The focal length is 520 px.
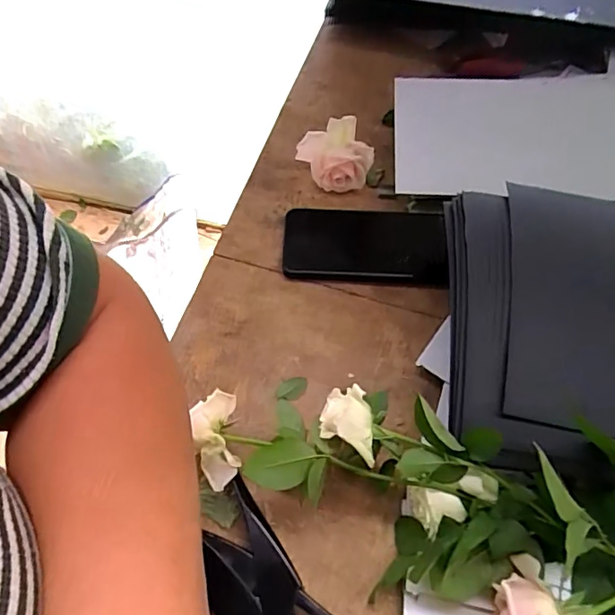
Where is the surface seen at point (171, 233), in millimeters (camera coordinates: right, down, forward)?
(-363, -198, 1388)

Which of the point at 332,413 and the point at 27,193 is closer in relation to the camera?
the point at 27,193

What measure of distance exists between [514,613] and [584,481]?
0.10m

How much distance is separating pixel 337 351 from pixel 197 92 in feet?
3.29

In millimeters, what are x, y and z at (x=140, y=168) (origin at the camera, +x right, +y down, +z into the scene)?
(-475, -396, 1473)

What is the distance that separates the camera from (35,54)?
122.3cm

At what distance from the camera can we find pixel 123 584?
18.6cm

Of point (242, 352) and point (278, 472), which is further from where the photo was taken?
point (242, 352)

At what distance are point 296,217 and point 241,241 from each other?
58 millimetres

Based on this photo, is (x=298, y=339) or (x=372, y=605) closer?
(x=372, y=605)

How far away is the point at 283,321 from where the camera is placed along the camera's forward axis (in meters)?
0.45

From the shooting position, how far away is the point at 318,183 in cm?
51.0

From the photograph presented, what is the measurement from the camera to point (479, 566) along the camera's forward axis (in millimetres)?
332

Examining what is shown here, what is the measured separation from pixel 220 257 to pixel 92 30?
34.86 inches

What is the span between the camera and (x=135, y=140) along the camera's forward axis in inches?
54.78

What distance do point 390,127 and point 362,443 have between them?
1.382 feet

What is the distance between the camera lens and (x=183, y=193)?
1.43 meters

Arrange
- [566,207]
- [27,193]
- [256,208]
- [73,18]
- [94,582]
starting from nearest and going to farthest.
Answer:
[94,582]
[27,193]
[566,207]
[256,208]
[73,18]

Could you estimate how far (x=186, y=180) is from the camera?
1.46 metres

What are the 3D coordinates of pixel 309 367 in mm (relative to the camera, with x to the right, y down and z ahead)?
(2, 49, 427)

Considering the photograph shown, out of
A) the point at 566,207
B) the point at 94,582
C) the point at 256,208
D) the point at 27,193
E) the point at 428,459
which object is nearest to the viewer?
the point at 94,582

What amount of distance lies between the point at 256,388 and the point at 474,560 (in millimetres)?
197

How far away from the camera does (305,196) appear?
51.2 cm
